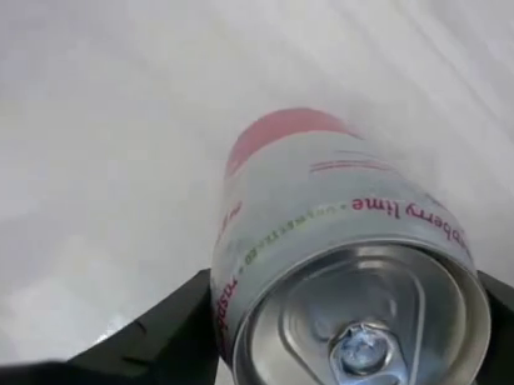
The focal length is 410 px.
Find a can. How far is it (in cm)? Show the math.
Position in the image: (350, 304)
Edges: (211, 278), (477, 278)
Span in pixels = 477 − 211 = 266 px
Real span ≈ 5.6 cm
Distance = focal length × real span ÷ span in pixels = 410 × 5.6 ÷ 266 = 8.6 cm
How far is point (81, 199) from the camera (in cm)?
23.5
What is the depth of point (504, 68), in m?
0.200
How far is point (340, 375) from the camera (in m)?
0.086
